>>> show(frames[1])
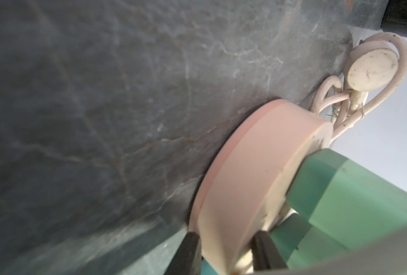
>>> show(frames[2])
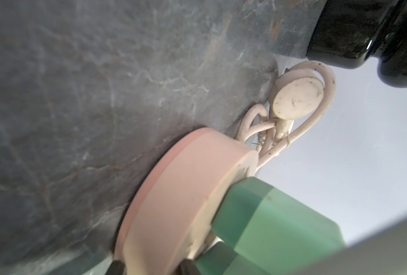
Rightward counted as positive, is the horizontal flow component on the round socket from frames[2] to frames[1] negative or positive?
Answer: positive
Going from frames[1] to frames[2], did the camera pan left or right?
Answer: right
